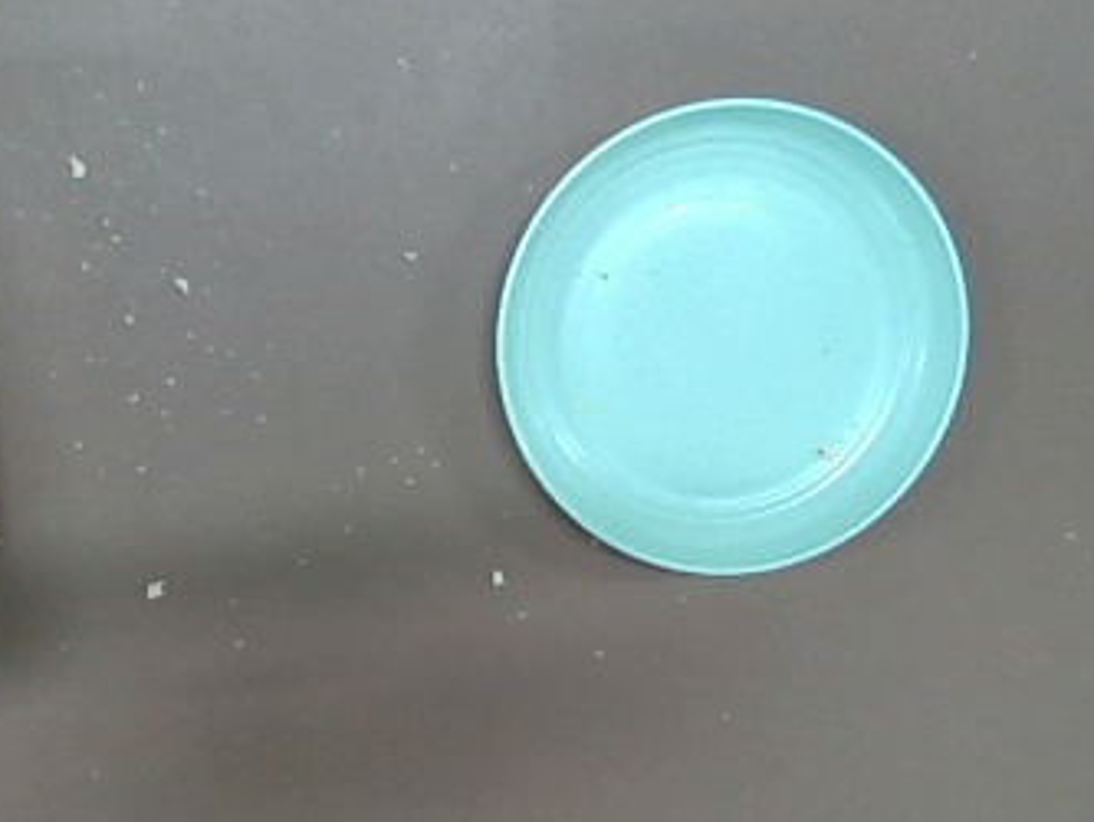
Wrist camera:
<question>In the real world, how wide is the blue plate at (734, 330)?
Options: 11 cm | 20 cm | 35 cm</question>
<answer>20 cm</answer>
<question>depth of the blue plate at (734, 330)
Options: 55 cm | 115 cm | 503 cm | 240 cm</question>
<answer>55 cm</answer>
